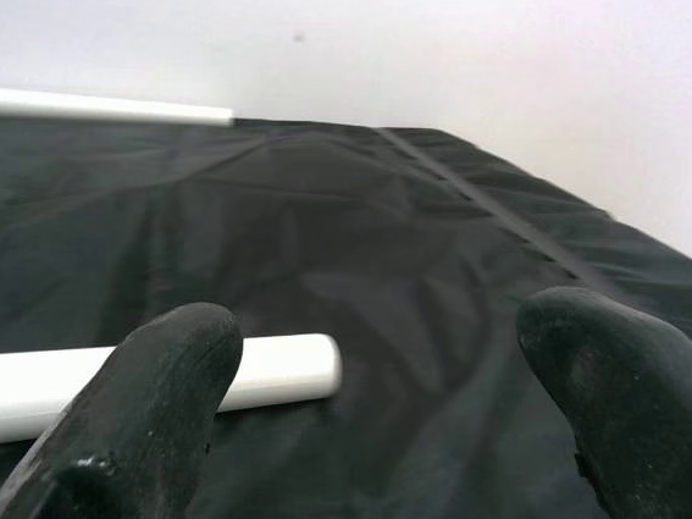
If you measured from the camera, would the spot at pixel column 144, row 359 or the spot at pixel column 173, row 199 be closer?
spot at pixel column 144, row 359

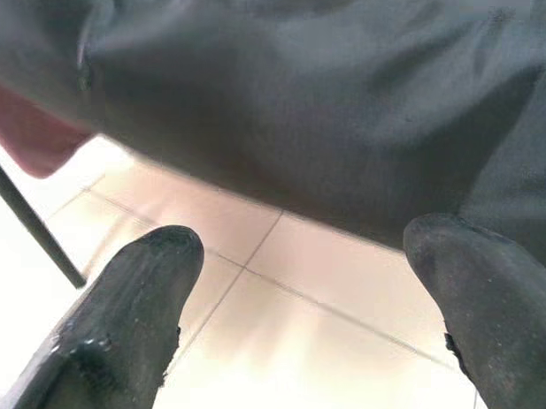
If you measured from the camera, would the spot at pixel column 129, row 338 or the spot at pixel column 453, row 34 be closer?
spot at pixel column 129, row 338

